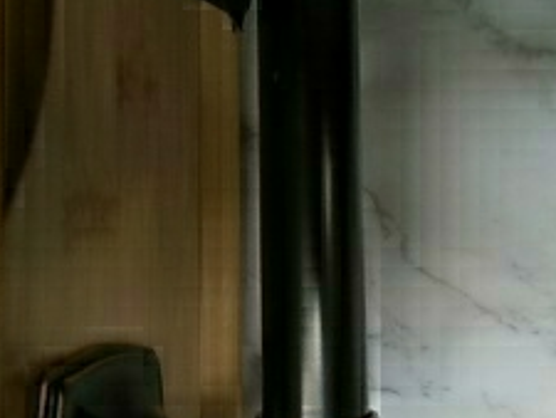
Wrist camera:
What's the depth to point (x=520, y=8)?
9.1 in
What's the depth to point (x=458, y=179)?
9.2 in
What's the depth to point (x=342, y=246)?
6.0 in
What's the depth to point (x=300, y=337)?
5.9 in
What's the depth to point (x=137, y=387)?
6.8 in
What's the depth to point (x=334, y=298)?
6.0 in
